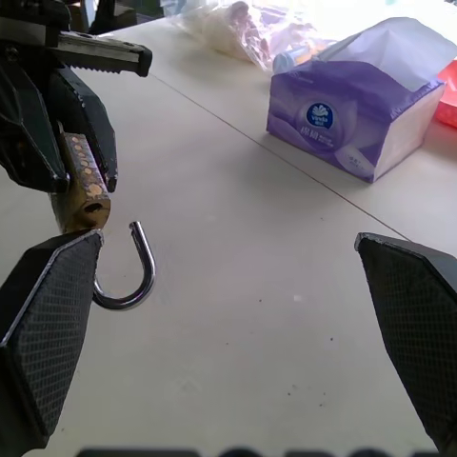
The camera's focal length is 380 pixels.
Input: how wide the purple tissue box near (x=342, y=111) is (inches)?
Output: roughly 3.5 inches
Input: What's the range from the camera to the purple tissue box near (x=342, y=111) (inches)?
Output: 12.0 inches.
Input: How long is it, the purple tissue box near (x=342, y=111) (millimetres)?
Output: About 141 millimetres, I think.
